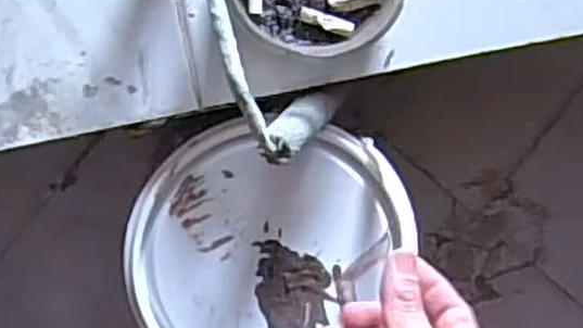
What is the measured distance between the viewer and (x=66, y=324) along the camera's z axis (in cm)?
70.8

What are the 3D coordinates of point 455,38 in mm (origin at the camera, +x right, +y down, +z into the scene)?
(102, -78, 510)

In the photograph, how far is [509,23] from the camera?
515 millimetres

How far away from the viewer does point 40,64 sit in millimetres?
469

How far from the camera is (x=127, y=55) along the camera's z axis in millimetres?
476

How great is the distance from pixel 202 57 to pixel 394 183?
0.144m

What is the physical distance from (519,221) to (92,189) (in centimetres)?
38.4

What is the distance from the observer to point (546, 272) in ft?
2.545

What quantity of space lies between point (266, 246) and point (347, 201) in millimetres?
59

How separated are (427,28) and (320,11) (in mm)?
75

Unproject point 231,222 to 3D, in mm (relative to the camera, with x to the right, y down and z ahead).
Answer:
(-38, 36, 518)

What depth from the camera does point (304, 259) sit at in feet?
1.737

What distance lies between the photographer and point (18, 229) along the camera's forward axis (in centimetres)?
69.5

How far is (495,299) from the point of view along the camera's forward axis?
0.761 m

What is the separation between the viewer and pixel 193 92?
1.593 ft

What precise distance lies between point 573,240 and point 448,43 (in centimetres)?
34.7

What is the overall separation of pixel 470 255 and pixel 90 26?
1.414 feet

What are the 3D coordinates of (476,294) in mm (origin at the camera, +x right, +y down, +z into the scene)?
(167, 118, 761)
